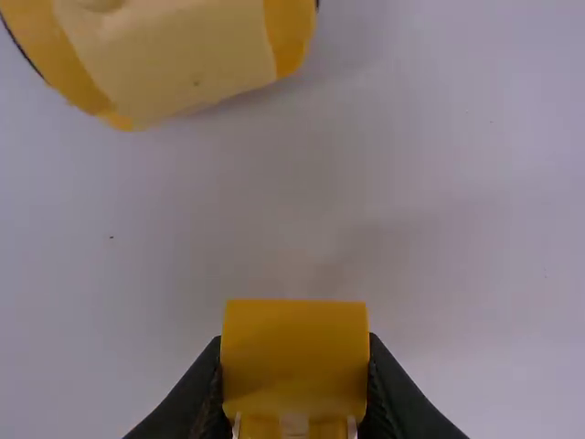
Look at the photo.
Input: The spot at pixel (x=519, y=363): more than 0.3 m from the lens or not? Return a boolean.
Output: false
